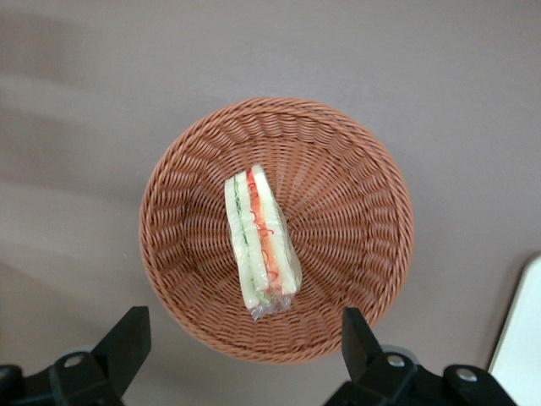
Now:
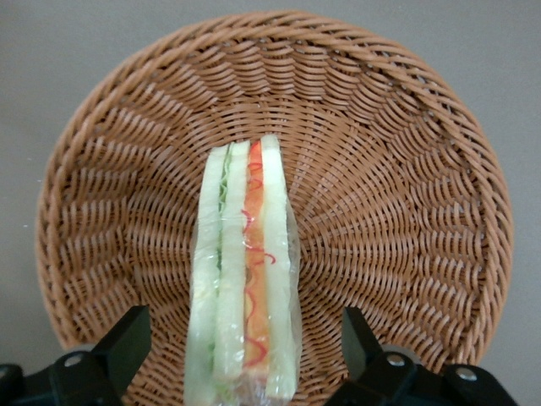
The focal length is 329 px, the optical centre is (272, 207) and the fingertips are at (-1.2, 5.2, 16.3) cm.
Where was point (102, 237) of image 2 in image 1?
[175, 248]
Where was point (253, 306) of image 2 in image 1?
[267, 256]
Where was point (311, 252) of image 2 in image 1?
[299, 226]
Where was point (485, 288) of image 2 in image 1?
[397, 258]
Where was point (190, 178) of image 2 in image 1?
[216, 200]
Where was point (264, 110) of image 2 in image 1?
[249, 150]
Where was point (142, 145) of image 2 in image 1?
[184, 189]
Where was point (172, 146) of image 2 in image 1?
[201, 185]
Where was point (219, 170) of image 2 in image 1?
[233, 192]
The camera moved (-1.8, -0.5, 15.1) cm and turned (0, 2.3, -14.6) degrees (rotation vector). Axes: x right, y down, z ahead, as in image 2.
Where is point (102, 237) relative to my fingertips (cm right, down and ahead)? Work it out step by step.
Match in image 1: (175, 248)
Lens distortion: small
With the camera's turn undone = (175, 248) rotated by (0, -2.3, 14.6) degrees = (153, 221)
Shift in x = 153 - 102 = 51 px
Pixels from centre = 153 - 272 = -119 px
Depth = (focal length · move right - pixels from centre · move ahead) / shift = (329 · (-1.8) - (-119) · 15.1) / 51 = (-592.2 - (-1796.9)) / 51 = 1204.7 / 51 = 23.6 cm
Right of the camera ≈ -12.3 cm
Down from the camera ≈ 2.2 cm
Offset = (right, down, depth) - fingertips = (-12.3, 2.2, 23.6) - (-1.2, 5.2, 16.3) = (-11.1, -3.0, 7.3) cm
If I closed now, would that point be between the fingertips? no
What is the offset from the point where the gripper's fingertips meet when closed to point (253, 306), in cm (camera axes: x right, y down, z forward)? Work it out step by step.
Match in image 1: (267, 256)
Lens distortion: small
With the camera's turn undone = (267, 256) rotated by (0, -2.3, 14.6) degrees = (242, 252)
Shift in y = 252 - 306 = -54 px
Pixels from centre = 252 - 207 = 45 px
Depth = (focal length · move down - pixels from centre · move ahead) / shift = (329 · (-0.5) - 45 · 15.1) / (-54) = (-164.5 - 679.5) / (-54) = -844 / (-54) = 15.6 cm
Right of the camera = (x - centre x) · depth / focal length = (253 - 272) · 15.6 / 329 = -0.9 cm
Down from the camera = (y - centre y) · depth / focal length = (306 - 207) · 15.6 / 329 = 4.7 cm
Offset = (right, down, depth) - fingertips = (-0.9, 4.7, 15.6) - (-1.2, 5.2, 16.3) = (0.3, -0.5, -0.7) cm
If I closed now, would that point be between the fingertips? yes
